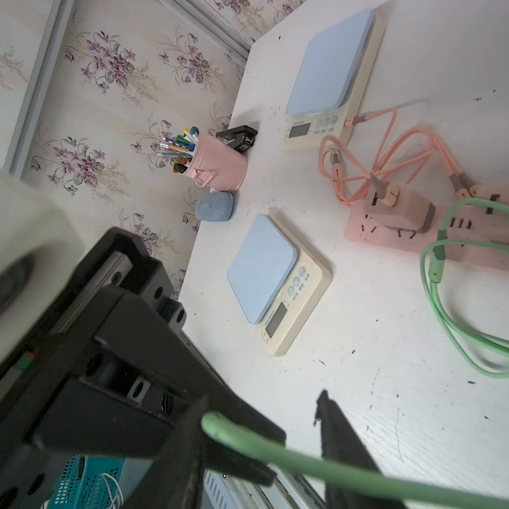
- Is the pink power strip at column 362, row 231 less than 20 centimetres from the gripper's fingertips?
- Nope.
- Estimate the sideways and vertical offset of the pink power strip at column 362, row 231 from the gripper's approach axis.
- Right 10.9 centimetres, down 3.0 centimetres.
